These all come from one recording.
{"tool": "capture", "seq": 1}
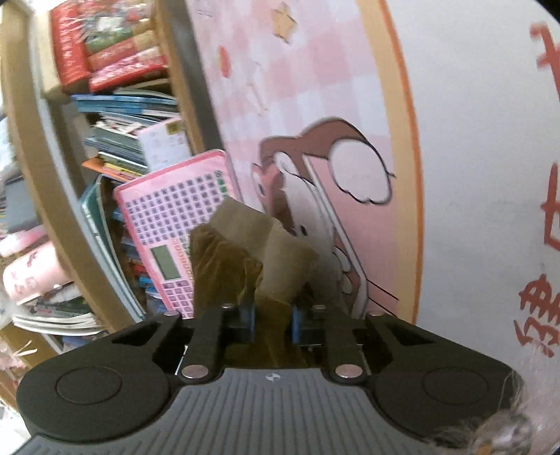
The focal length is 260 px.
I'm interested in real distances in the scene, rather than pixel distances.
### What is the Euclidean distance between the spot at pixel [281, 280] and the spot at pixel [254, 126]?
roughly 14.2 centimetres

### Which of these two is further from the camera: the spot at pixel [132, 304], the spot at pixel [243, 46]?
The spot at pixel [132, 304] is the more distant one.

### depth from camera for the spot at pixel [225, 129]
Estimated at 31.6 centimetres.

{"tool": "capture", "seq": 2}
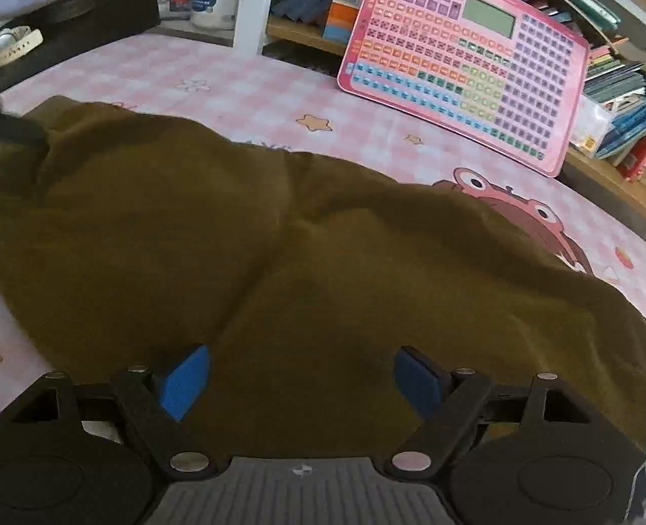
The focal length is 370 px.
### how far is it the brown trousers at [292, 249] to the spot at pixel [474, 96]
The distance is about 35.3 centimetres.

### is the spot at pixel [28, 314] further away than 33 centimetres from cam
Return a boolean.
False

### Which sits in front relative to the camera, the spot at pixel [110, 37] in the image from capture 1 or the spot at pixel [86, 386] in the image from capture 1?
Looks like the spot at pixel [86, 386] in the image from capture 1.

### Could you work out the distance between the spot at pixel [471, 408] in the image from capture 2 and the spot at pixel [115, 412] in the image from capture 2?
Close to 8.1 centimetres.

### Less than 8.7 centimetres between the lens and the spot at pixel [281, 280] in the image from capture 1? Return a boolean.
False

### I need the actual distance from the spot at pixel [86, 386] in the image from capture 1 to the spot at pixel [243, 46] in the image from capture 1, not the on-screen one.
~22.0 centimetres

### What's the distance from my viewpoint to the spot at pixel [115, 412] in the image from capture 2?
It's roughly 7.5 centimetres from the lens.

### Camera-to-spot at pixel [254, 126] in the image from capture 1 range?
It's about 21.6 centimetres away.

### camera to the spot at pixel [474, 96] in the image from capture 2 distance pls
I'd estimate 40.7 centimetres.

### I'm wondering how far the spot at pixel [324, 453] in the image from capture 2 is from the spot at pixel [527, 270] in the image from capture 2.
Best guess: 18.4 centimetres.

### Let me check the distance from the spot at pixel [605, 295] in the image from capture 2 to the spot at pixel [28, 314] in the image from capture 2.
Best guess: 36.8 centimetres.

